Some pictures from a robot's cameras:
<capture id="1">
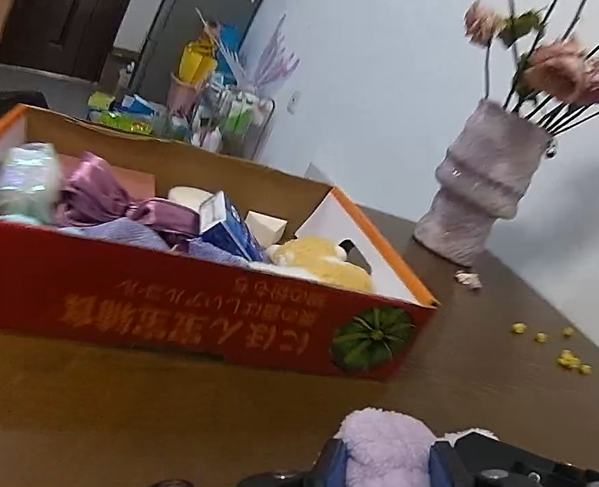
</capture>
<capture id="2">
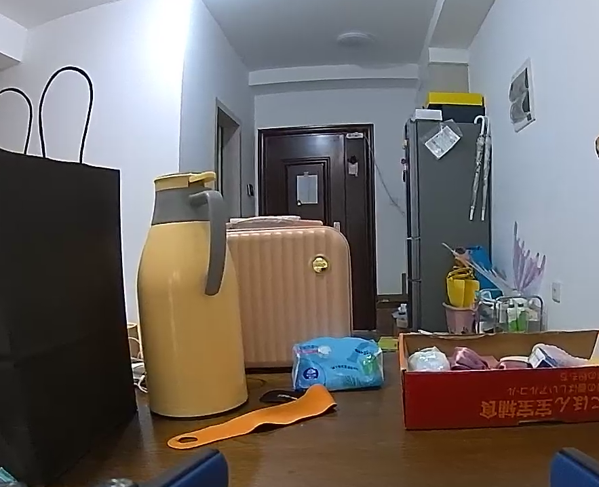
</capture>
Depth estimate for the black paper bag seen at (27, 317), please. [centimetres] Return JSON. {"estimate_cm": 44.1}
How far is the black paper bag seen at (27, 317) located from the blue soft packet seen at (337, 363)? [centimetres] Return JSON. {"estimate_cm": 43.1}
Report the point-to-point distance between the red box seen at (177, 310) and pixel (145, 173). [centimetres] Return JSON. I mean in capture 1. {"estimate_cm": 21.7}
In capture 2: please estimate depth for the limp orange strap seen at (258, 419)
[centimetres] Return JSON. {"estimate_cm": 59.0}
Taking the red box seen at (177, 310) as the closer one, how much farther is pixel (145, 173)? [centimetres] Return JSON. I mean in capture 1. {"estimate_cm": 17.6}
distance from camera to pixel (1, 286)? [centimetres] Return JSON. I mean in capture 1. {"estimate_cm": 24.1}
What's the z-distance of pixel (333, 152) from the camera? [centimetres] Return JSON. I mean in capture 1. {"estimate_cm": 160.9}
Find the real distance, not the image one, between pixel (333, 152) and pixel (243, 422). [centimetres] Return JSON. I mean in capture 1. {"estimate_cm": 140.4}
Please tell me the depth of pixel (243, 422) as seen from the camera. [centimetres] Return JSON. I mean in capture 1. {"estimate_cm": 26.7}
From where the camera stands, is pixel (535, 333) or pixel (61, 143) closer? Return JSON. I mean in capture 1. {"estimate": "pixel (61, 143)"}
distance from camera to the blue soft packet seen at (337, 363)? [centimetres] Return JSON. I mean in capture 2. {"estimate_cm": 70.8}
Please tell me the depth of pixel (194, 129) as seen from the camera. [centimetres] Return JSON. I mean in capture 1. {"estimate_cm": 231.2}
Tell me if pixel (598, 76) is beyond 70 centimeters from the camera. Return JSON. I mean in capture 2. {"estimate": true}
